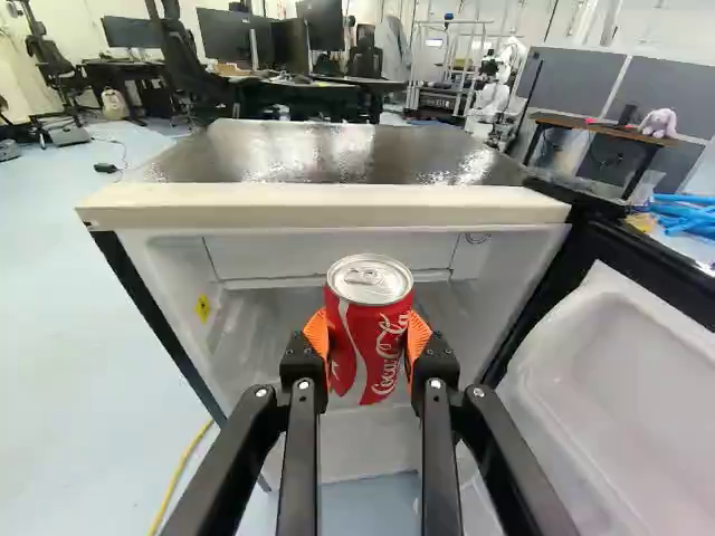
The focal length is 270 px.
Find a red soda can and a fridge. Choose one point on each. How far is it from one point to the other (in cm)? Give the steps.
Red soda can: at (369, 289), depth ≈ 16.5 cm
Fridge: at (562, 309), depth ≈ 24.8 cm
Gap in the image plane ≈ 18.2 cm
Depth gap = 24.8 - 16.5 = 8.3 cm
Distance = √(gap in the image plane² + depth gap²) = √(18.2² + 8.3²) = 20.0 cm
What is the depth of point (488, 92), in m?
2.305
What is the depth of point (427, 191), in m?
0.262
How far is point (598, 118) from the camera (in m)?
2.418
